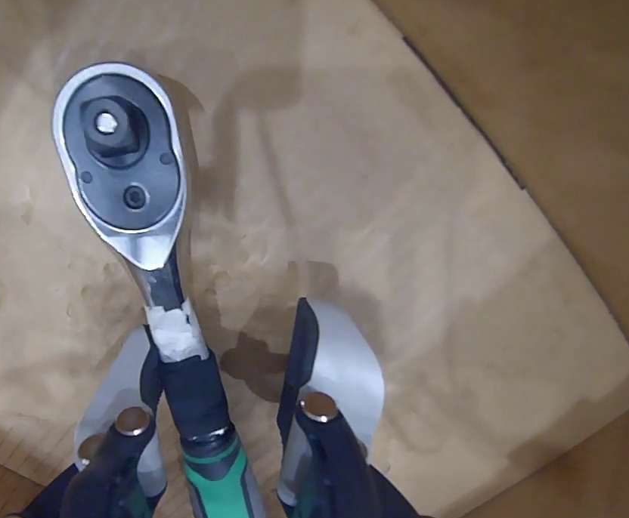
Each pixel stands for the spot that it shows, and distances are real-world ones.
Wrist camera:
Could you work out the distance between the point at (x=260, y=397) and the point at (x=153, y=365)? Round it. 2 in
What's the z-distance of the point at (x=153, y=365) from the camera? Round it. 4 in
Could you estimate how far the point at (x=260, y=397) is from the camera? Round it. 6 in
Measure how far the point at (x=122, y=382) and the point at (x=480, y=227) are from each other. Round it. 5 in
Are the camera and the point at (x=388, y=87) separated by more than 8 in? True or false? False
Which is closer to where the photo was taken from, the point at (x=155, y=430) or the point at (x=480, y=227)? The point at (x=155, y=430)
